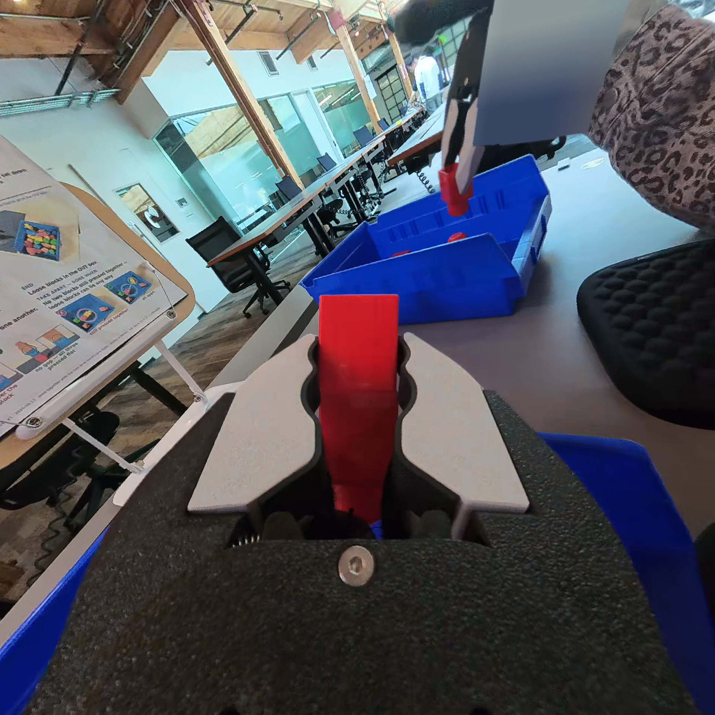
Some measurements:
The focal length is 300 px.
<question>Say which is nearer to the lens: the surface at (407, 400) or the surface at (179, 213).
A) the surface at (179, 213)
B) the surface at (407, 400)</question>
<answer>B)</answer>
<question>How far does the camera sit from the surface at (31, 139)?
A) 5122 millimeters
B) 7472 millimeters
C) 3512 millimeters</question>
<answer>C)</answer>
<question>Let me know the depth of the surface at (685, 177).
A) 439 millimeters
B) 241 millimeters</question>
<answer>B)</answer>
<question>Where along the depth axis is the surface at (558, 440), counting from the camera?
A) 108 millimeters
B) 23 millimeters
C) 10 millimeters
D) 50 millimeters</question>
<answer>A)</answer>
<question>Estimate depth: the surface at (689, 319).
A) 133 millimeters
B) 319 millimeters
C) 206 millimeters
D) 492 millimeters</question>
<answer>C)</answer>
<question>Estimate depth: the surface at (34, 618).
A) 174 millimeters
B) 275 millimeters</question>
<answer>A)</answer>
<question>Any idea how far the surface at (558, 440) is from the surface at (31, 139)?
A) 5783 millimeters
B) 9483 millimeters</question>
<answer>A)</answer>
